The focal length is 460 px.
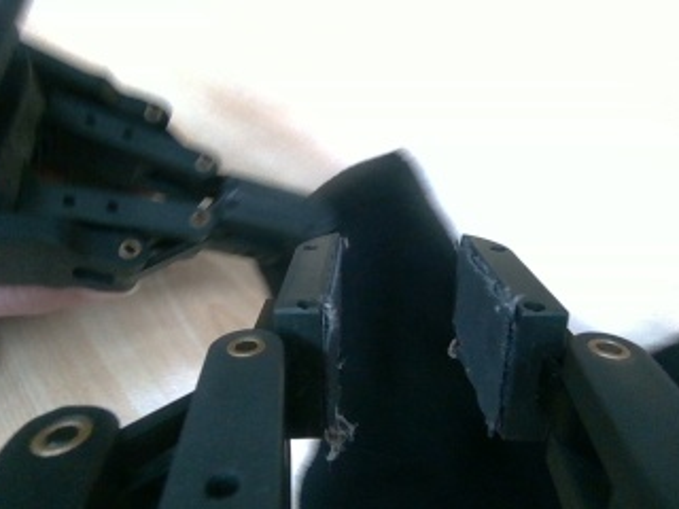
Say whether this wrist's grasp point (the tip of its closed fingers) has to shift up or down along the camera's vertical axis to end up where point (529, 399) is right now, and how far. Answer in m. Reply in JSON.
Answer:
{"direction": "down", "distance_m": 0.018}

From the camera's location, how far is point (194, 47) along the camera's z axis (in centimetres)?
26.3

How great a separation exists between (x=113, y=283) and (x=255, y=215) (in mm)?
48

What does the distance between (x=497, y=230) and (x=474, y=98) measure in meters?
0.07

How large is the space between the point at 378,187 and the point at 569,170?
0.247 feet

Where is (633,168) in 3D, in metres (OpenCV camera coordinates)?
(0.112, -0.033, 0.172)

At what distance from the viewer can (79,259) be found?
0.12 m

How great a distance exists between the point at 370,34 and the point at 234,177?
0.12 metres

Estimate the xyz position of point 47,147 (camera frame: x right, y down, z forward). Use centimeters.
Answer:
(-8.7, -3.2, 14.0)

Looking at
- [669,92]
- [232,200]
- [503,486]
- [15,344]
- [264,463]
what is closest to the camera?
[264,463]

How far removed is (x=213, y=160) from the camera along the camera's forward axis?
0.16 m

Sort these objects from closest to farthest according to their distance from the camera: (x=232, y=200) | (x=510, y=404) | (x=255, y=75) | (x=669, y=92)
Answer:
(x=510, y=404) < (x=232, y=200) < (x=669, y=92) < (x=255, y=75)

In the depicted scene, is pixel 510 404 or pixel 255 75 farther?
pixel 255 75

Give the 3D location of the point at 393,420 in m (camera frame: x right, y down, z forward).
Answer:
(0.018, 0.055, 0.150)

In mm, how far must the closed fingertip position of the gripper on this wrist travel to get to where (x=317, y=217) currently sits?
63

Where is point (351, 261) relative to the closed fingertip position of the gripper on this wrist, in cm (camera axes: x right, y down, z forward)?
(-0.8, -0.4, 6.6)

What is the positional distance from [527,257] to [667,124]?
0.263 ft

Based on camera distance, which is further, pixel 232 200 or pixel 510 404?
pixel 232 200

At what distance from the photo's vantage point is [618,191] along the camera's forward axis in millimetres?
169

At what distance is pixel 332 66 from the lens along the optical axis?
23.2cm

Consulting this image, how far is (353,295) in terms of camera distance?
0.17 meters

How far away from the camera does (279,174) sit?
21.0 cm

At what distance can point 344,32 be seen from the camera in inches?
9.45

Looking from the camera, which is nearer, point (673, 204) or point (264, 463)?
point (264, 463)

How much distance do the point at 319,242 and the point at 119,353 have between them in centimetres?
12.7

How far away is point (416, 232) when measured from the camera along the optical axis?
0.18 m

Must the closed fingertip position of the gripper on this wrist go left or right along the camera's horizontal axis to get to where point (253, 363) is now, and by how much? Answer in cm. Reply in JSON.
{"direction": "left", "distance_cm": 2.5}
